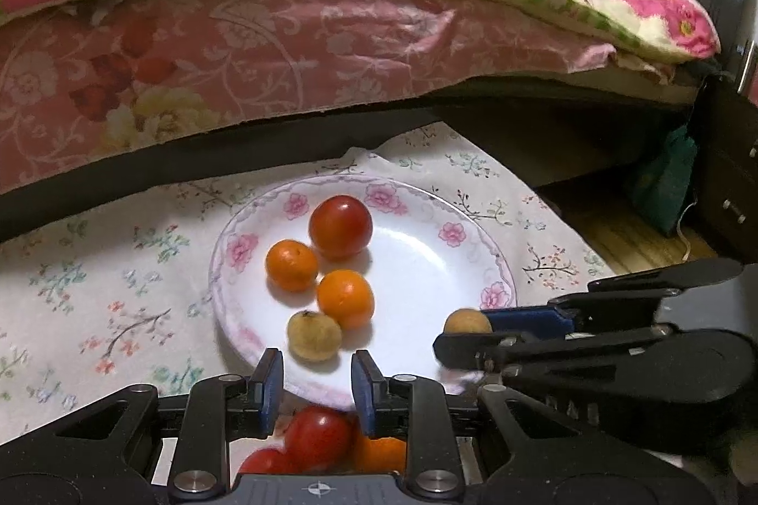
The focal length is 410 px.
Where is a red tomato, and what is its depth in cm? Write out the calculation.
Position in the image: (339, 226)
Edges: (314, 245), (367, 209)
Size in the image = sqrt((367 - 314)**2 + (245 - 209)**2) = 64 px
Actual size ~ 4.1 cm
Depth = focal length * actual size / size in the image = 410 * 4.1 / 64 = 26.3 cm
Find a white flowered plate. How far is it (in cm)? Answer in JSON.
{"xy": [430, 261], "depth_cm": 27.7}
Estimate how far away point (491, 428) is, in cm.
8.1
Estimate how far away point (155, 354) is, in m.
0.22
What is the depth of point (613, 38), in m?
0.44
